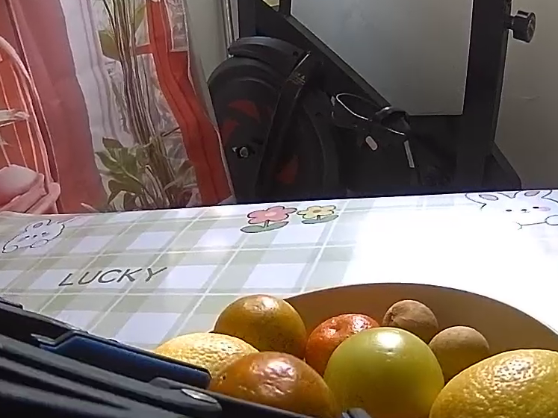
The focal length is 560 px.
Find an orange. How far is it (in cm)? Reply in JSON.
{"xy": [267, 323], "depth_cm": 24.0}
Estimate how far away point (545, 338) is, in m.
0.21
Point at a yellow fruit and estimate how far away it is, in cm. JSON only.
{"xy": [521, 401], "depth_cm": 14.8}
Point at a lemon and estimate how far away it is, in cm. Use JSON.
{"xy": [209, 351], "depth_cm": 20.1}
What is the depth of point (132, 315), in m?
0.36
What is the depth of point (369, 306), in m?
0.27
